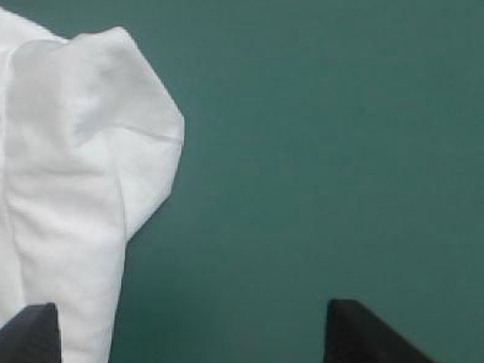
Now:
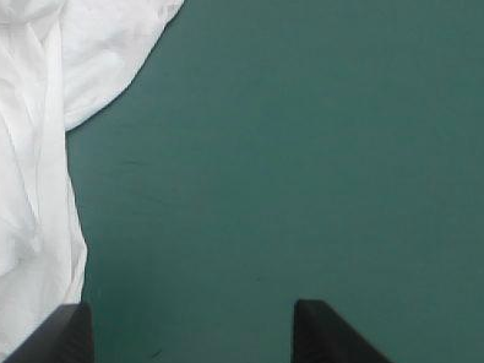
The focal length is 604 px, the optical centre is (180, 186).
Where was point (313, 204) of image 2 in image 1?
[292, 297]
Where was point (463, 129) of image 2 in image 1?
[452, 176]
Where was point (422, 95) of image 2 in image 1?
[397, 146]
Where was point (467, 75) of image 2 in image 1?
[446, 113]
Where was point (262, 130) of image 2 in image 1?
[221, 223]
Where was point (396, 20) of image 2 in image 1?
[353, 65]
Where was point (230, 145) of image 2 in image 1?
[187, 247]
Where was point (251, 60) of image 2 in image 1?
[195, 144]
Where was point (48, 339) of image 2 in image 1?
on the gripper
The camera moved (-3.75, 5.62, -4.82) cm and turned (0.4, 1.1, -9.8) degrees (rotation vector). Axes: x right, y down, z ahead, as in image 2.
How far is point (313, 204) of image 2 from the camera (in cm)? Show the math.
Same point in image 1: (292, 297)
Lens distortion: small
Without the rotation = (292, 297) rotated by (-0.4, -1.1, 9.8) degrees = (259, 317)
Parallax in y = 317 - 204 = 113 px
Pixels from centre = 317 - 186 = 131 px
Depth = (focal length × move down - pixels from centre × move ahead) / parallax = (604 × 5.62 - 131 × (-4.82)) / 113 = (3394.48 - (-631.42)) / 113 = 4025.9 / 113 = 35.6 cm
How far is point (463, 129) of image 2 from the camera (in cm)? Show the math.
Same point in image 1: (452, 176)
Lens distortion: small
Without the rotation = (452, 176) rotated by (-0.4, -1.1, 9.8) degrees = (436, 225)
Parallax in y = 225 - 129 = 96 px
Pixels from centre = 225 - 186 = 39 px
Depth = (focal length × move down - pixels from centre × move ahead) / parallax = (604 × 5.62 - 39 × (-4.82)) / 96 = (3394.48 - (-187.98)) / 96 = 3582.46 / 96 = 37.3 cm
